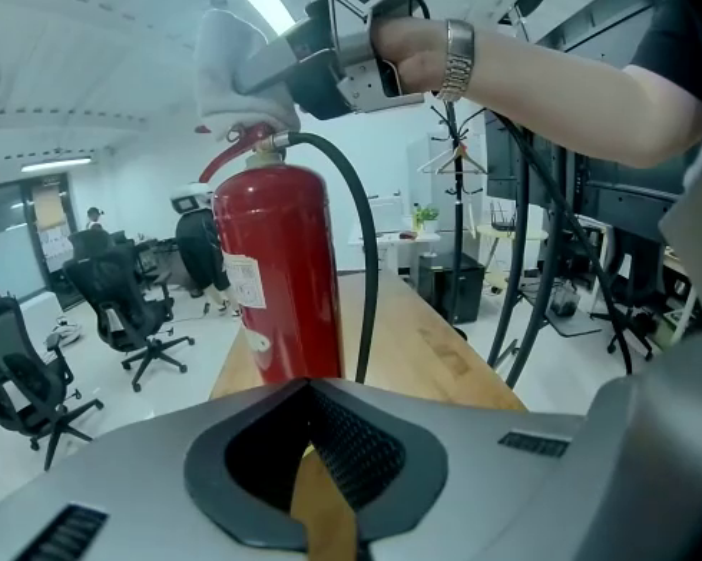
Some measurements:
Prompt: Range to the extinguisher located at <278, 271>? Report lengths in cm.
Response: ~18.9 cm

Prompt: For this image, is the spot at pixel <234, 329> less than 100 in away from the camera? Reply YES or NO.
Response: YES

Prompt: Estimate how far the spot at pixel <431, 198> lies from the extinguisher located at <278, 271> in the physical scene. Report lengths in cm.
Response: ~186.5 cm

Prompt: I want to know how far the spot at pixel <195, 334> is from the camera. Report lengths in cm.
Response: ~174.6 cm

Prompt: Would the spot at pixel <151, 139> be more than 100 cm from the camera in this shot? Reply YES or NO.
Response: YES

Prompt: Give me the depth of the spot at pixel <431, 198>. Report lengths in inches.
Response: ~69.0 in

